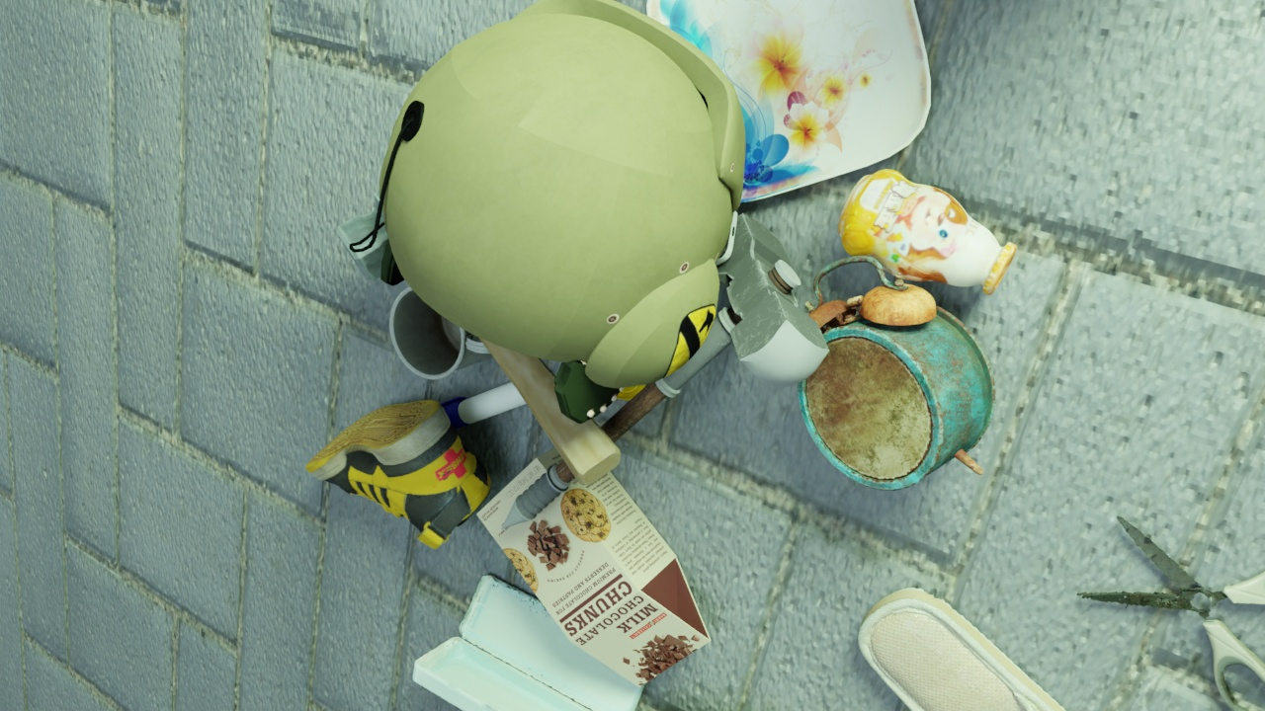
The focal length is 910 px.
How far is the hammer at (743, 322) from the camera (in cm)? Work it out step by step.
Edges: (750, 217), (502, 529)
Physical span across the view ≈ 30.1 cm
Apparent span = √((750 − 502)² + (529 − 217)²) = 399 px
Depth = focal length × physical span / apparent span = 910 × 30.1 / 399 = 68.6 cm
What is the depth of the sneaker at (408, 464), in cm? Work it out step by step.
Edges: (354, 422), (459, 525)
Physical span across the view ≈ 14.2 cm
Apparent span = √((459 − 354)² + (525 − 422)²) = 147 px
Depth = focal length × physical span / apparent span = 910 × 14.2 / 147 = 87.9 cm
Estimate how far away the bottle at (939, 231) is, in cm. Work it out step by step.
Edges: (846, 199), (1005, 273)
Physical span across the view ≈ 11.5 cm
Apparent span = √((1005 − 846)² + (273 − 199)²) = 175 px
Depth = focal length × physical span / apparent span = 910 × 11.5 / 175 = 59.8 cm
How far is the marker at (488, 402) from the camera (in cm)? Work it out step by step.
Edges: (447, 416), (519, 393)
Physical span across the view ≈ 7.0 cm
Apparent span = √((519 − 447)² + (416 − 393)²) = 76 px
Depth = focal length × physical span / apparent span = 910 × 7.0 / 76 = 83.8 cm
